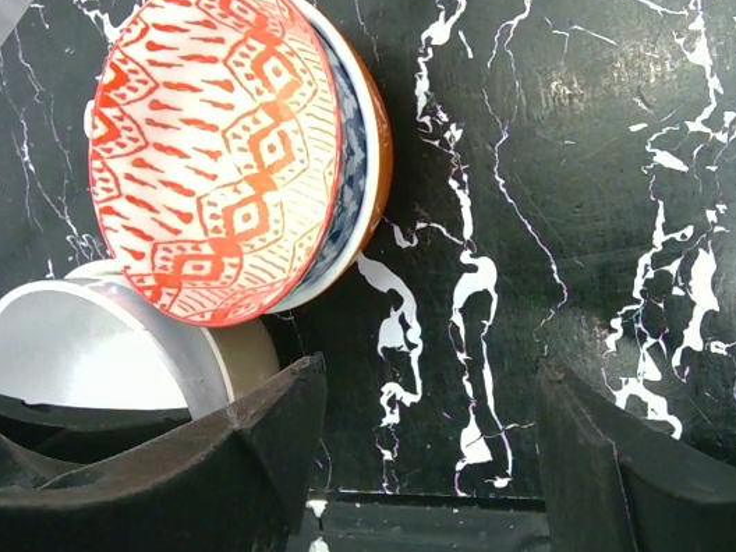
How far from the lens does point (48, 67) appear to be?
35.1 centimetres

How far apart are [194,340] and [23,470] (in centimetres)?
8.6

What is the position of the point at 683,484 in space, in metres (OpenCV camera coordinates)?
(0.037, 0.025, 0.066)

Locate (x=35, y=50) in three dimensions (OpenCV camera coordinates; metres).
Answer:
(-0.174, -0.119, 0.354)

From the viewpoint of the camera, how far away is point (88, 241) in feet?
1.18

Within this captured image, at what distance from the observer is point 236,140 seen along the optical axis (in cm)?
26.4

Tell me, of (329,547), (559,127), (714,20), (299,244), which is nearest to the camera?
(714,20)

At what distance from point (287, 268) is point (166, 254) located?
48 mm

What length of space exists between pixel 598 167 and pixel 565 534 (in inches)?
6.01

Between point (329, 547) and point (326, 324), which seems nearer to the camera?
point (326, 324)

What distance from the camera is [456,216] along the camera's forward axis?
250 mm

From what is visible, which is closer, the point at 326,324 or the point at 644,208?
the point at 644,208

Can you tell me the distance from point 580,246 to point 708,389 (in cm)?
7.3

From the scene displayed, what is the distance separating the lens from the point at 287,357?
1.006ft

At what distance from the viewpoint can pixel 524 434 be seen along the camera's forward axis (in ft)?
0.82

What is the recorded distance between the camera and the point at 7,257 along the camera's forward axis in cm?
39.8

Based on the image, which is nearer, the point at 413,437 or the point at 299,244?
the point at 299,244

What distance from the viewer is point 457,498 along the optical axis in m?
0.28

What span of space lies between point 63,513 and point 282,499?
0.07 metres

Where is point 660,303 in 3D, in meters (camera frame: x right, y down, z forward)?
(0.110, 0.010, 0.215)

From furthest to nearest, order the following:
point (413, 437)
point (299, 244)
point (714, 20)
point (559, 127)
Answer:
point (413, 437) → point (299, 244) → point (559, 127) → point (714, 20)

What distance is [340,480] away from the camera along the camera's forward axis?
303mm

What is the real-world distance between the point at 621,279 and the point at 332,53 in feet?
0.43
